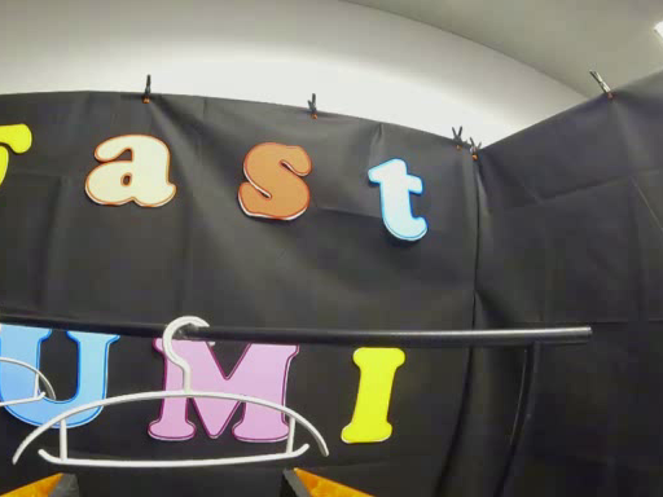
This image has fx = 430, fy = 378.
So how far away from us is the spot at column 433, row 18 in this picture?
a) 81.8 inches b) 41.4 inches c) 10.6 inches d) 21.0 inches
a

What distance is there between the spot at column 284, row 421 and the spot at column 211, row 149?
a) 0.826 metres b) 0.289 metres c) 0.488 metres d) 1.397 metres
a

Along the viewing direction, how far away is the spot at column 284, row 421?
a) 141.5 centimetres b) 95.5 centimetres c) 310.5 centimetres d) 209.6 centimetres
b

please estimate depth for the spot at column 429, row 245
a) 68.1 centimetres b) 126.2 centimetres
b

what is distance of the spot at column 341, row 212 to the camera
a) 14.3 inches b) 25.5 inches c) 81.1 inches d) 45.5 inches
d

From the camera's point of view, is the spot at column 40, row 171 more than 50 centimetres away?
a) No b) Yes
b

